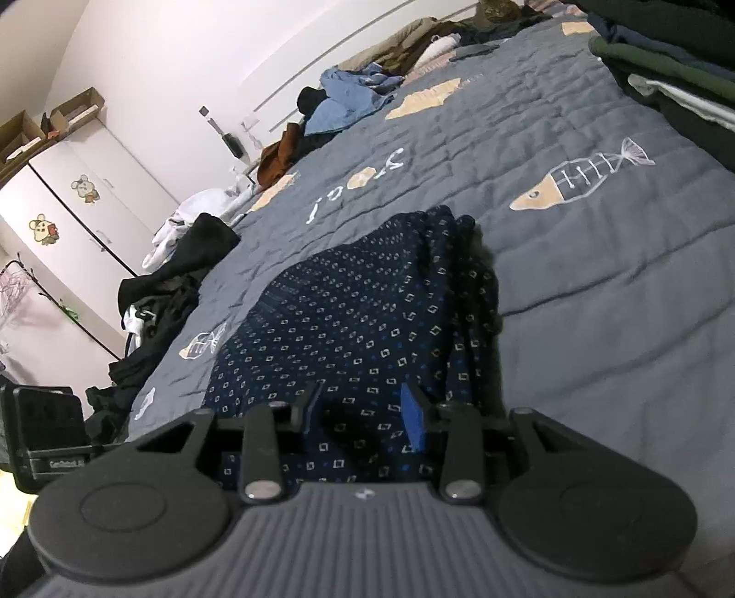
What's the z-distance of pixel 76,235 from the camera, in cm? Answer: 165.4
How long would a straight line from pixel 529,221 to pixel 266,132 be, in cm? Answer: 206.7
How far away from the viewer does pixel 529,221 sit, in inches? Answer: 9.5
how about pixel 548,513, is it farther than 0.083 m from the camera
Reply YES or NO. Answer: NO.
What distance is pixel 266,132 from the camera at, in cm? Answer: 187.5
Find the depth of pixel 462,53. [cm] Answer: 90.9
